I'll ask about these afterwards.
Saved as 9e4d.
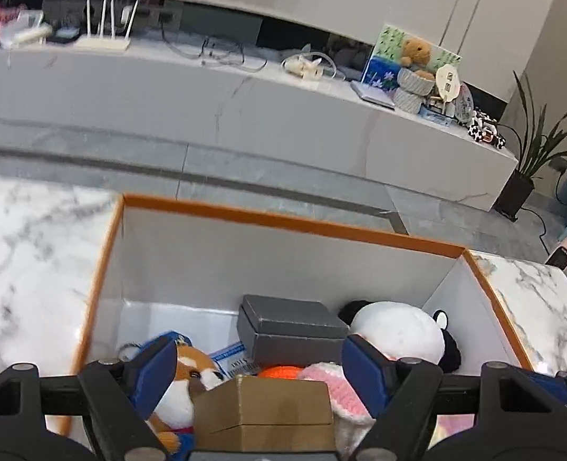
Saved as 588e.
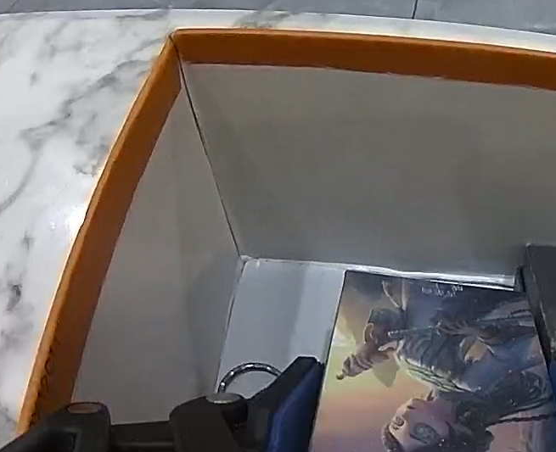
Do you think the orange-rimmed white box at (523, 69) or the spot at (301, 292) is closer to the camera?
the orange-rimmed white box at (523, 69)

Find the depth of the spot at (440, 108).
6.3 inches

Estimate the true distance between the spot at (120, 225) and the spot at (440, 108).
3.4 inches

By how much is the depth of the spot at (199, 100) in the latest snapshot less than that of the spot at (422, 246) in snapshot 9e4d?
5.3 inches

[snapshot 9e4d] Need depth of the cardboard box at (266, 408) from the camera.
6.8 inches

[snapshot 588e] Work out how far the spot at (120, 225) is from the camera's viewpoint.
5.7 inches

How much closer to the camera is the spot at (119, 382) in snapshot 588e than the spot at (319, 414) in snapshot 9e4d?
1.6 inches

